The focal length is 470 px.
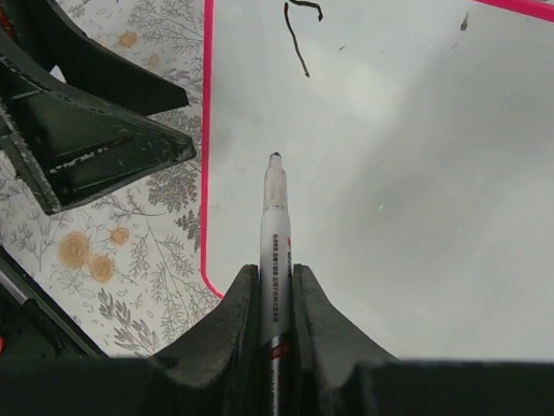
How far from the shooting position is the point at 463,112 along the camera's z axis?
0.22m

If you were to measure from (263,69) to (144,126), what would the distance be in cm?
7.5

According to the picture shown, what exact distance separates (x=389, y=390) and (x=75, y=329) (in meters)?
0.51

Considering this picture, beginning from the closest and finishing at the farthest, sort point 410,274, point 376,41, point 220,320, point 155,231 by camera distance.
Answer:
point 220,320 < point 376,41 < point 410,274 < point 155,231

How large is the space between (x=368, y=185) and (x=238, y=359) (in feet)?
0.69

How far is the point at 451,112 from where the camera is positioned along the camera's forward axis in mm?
227

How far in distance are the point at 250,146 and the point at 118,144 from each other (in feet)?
0.28

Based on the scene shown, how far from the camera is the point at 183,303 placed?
0.46m

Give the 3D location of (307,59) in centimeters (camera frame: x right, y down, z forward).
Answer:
(1.6, -8.0, 25.1)

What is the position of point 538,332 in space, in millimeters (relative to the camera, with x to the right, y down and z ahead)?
(157, 75, 274)

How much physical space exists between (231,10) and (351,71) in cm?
7.8

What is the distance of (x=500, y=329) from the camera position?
0.29 meters

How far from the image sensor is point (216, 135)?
314 millimetres

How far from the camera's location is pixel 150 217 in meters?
0.48

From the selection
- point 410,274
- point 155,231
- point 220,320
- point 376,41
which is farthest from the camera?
point 155,231

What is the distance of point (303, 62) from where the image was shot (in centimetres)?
25.3

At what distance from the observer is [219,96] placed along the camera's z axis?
0.965 feet

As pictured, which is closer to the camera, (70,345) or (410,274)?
(410,274)

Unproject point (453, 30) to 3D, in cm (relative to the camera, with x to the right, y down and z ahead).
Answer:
(7.9, -8.0, 20.9)

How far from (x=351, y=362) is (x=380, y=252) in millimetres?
231

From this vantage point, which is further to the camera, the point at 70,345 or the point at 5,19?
the point at 70,345

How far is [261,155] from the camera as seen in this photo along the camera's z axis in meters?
0.30

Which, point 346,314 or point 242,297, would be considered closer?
point 242,297
